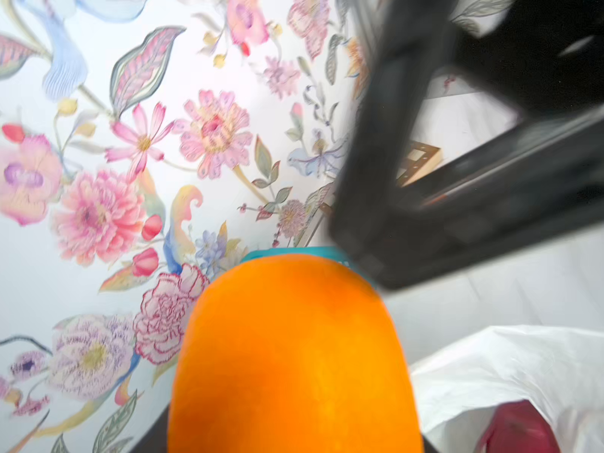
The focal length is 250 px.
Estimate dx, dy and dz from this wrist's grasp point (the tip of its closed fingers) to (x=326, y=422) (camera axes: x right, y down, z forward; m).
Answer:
(0.013, -0.009, -0.038)

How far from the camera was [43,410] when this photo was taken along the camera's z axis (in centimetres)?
31.4

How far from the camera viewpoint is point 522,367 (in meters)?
0.223

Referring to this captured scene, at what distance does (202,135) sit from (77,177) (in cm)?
18.7

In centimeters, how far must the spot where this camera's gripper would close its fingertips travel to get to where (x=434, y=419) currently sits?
21.2

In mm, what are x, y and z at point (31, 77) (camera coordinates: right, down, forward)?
(-303, -156, 257)

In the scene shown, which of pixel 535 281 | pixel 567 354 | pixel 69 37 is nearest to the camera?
pixel 567 354

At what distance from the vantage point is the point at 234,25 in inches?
16.73

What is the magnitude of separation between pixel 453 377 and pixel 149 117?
0.457 metres

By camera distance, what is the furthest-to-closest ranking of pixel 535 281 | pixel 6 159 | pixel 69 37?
1. pixel 535 281
2. pixel 69 37
3. pixel 6 159

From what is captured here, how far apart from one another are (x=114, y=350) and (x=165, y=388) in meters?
0.123

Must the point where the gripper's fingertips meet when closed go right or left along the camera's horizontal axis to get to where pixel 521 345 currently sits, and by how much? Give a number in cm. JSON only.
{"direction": "right", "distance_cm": 17.8}

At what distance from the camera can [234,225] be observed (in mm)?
498

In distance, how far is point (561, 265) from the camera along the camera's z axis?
0.362 m

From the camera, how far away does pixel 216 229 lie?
469 mm

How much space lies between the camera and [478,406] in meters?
0.238

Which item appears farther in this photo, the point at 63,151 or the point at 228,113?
the point at 228,113

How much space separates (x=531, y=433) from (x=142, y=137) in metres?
0.530

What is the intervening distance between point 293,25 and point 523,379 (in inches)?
24.36

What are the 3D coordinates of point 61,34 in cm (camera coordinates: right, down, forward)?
(-28.0, -20.9, 26.9)

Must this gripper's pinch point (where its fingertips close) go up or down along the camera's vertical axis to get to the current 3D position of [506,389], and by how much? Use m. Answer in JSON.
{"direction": "down", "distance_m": 0.082}

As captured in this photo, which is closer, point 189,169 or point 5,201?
point 5,201

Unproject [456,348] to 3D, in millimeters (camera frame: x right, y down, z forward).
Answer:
(120, 90, 212)

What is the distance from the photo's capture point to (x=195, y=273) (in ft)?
1.471

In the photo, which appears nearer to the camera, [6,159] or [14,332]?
[6,159]

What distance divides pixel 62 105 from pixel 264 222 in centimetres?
36.3

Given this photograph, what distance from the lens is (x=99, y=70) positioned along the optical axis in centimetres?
30.0
